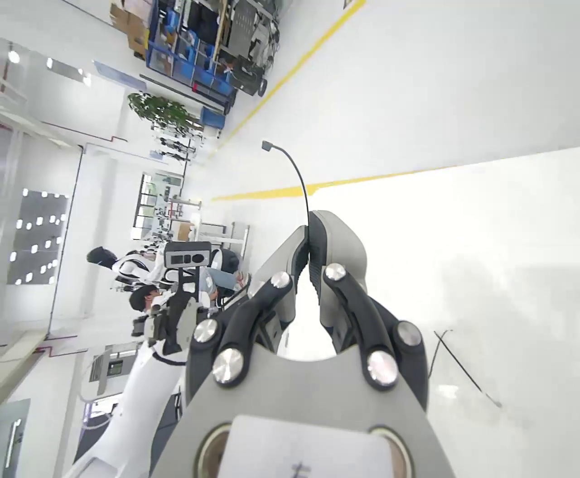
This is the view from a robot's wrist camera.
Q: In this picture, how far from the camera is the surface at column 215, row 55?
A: 316.7 centimeters
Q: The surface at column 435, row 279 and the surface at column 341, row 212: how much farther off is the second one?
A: 18.6 centimeters
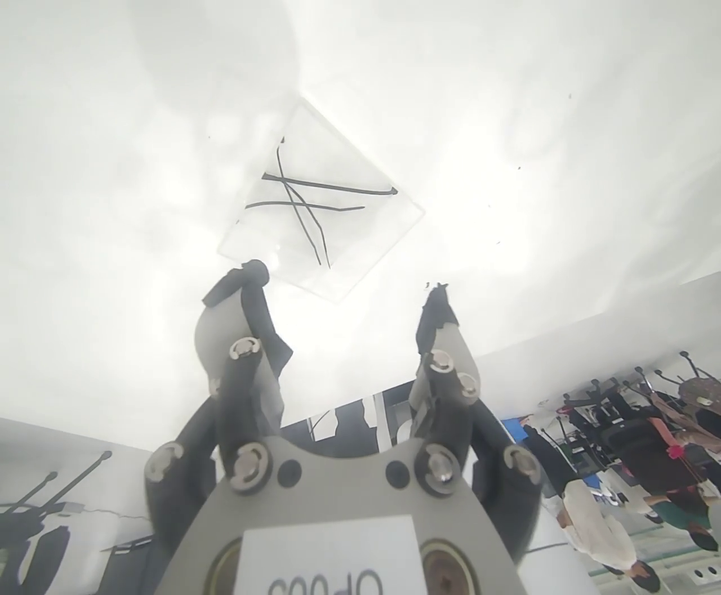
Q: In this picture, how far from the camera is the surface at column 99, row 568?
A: 323.4 centimeters
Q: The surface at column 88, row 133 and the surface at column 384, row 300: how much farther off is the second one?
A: 13.5 centimeters
